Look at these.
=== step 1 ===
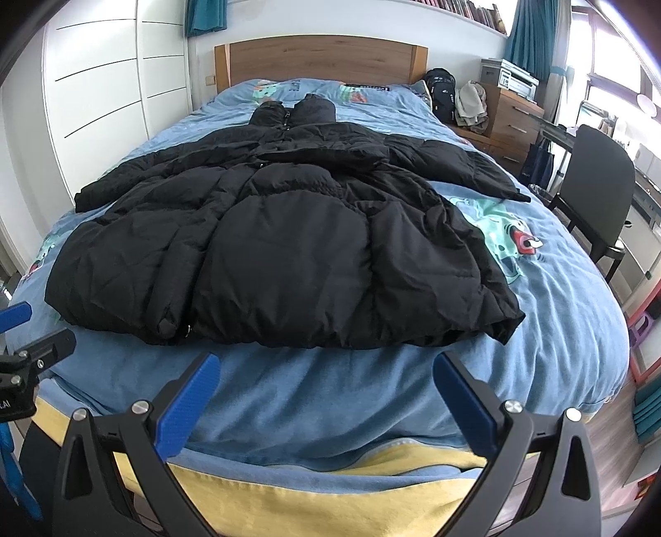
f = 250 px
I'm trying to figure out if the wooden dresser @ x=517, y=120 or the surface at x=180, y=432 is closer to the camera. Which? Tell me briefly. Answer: The surface at x=180, y=432, I think.
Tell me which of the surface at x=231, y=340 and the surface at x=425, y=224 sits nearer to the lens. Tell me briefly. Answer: It looks like the surface at x=231, y=340 is nearer.
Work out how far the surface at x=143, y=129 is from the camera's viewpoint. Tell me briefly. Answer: About 40.7 in from the camera.
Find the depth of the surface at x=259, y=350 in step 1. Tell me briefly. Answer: Maybe 8.4 in.
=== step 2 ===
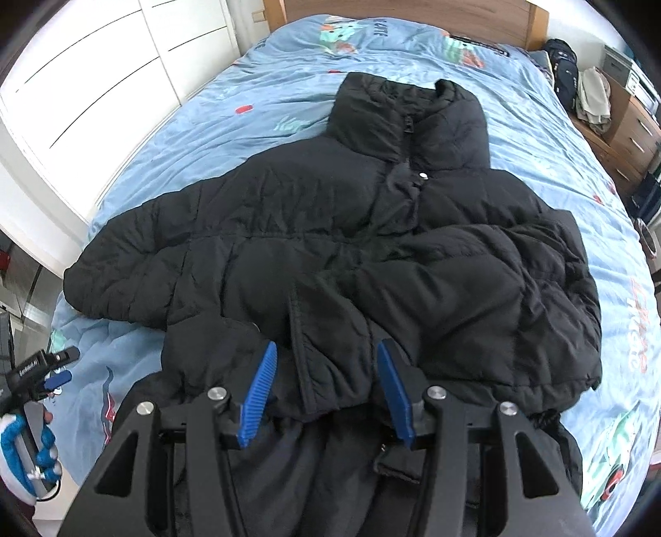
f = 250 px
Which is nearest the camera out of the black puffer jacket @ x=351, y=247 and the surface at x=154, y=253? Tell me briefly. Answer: The black puffer jacket @ x=351, y=247 is nearer the lens.
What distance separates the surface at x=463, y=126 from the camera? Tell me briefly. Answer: It's 10.8 in away.
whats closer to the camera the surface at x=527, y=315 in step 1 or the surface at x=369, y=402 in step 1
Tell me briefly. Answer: The surface at x=369, y=402 in step 1 is nearer.
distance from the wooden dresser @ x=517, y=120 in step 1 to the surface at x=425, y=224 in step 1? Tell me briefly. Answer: Best guess: 75.7 in.
